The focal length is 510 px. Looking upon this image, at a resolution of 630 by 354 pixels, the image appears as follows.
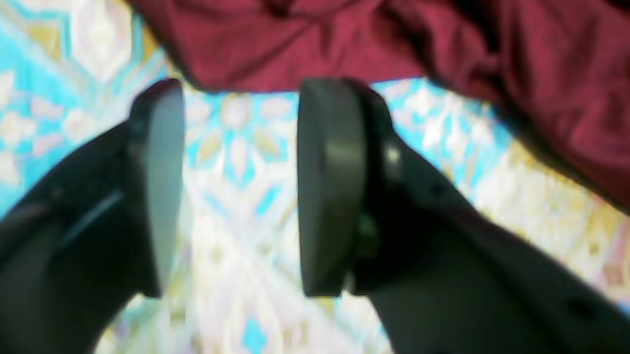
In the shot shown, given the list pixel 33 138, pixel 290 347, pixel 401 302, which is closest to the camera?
pixel 401 302

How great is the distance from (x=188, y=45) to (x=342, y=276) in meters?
0.168

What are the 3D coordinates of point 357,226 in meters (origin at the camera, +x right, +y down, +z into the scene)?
(0.007, 0.008, 0.090)

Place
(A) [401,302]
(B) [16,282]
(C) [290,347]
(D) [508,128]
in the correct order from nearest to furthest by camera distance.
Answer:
(B) [16,282]
(A) [401,302]
(C) [290,347]
(D) [508,128]

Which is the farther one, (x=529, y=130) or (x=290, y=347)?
(x=529, y=130)

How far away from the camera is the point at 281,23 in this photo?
0.815 ft

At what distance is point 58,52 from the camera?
0.706ft

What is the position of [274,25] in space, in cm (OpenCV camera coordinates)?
(-2.1, -7.5, 24.7)

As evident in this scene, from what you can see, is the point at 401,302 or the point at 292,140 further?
the point at 292,140

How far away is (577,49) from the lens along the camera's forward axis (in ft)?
0.992

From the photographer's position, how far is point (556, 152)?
12.46 inches

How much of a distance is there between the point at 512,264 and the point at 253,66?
194mm

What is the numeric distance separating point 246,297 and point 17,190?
11.5 centimetres

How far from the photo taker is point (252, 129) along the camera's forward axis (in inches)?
9.81

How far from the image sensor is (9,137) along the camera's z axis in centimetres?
20.9

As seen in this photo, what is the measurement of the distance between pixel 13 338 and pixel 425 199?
6.2cm

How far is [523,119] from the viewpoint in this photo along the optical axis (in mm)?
308

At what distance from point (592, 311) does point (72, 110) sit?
0.702ft

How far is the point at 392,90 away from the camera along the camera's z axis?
277mm

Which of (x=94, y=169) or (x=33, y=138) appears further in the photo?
(x=33, y=138)

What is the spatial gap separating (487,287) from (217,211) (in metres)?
0.186

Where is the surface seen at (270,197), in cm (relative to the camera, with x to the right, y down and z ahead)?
(-2.3, 1.0, 25.3)

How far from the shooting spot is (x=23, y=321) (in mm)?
65
